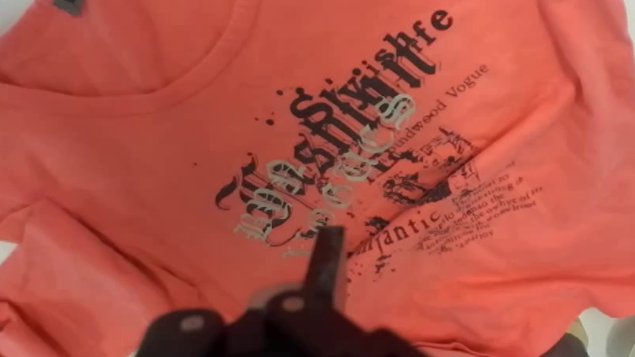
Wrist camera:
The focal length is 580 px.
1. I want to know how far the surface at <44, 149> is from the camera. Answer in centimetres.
38.4 cm
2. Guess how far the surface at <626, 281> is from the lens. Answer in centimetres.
43.9 cm
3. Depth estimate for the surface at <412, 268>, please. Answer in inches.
18.1 in
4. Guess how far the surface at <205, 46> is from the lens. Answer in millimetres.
345 mm
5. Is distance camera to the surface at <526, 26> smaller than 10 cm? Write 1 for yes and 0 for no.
0
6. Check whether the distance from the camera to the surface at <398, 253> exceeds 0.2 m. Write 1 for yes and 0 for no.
1
